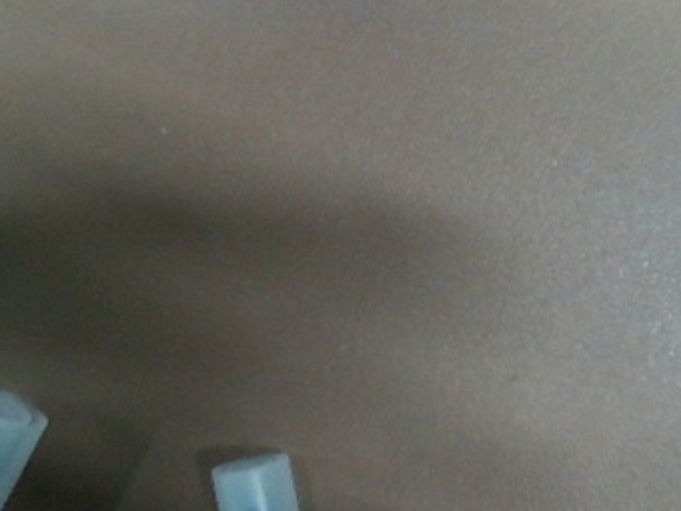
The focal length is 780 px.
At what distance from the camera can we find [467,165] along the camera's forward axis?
0.151m

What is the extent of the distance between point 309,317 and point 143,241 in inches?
1.45

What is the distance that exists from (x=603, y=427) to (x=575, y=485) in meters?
0.013

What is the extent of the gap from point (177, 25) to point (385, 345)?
0.247ft

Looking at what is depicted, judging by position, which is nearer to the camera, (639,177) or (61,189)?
(639,177)

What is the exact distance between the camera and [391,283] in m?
0.153

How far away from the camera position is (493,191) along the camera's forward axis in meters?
0.150

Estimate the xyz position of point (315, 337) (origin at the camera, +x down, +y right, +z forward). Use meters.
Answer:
(0.017, -0.005, 0.155)

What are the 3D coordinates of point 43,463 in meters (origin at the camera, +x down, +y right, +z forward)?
(0.043, -0.061, 0.164)

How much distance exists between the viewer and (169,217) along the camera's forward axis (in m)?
0.161

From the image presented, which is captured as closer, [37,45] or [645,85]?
[645,85]

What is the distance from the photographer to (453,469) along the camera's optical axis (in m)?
0.149

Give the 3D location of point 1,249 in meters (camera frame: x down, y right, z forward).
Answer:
(-0.001, -0.069, 0.167)

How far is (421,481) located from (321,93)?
3.11 inches

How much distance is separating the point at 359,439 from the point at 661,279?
6.7 cm

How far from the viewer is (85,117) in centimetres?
16.5

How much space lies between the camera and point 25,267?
0.545 ft

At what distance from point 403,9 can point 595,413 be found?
0.087 metres

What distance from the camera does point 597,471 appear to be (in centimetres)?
14.4

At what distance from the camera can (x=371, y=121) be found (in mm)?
155

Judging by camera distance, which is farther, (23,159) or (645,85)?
(23,159)
